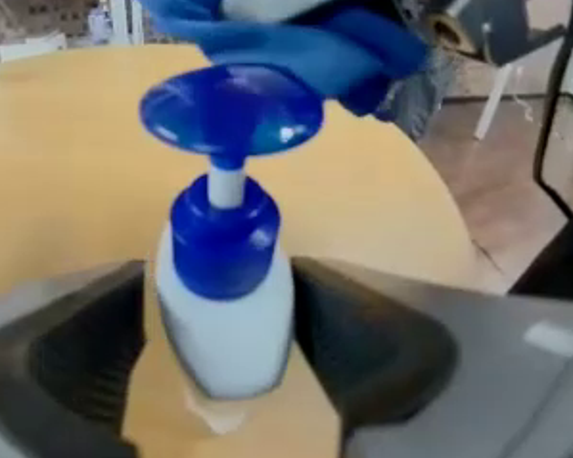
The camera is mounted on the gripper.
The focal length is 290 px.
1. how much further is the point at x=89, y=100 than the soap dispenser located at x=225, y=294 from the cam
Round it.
26 cm
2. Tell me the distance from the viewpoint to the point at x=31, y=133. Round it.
27 cm
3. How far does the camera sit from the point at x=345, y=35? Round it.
10 cm
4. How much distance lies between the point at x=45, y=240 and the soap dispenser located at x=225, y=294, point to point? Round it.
20 cm
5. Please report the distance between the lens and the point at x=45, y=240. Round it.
19 cm
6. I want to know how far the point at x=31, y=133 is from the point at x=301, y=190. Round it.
35 cm
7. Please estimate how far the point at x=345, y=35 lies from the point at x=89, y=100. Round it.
42 cm
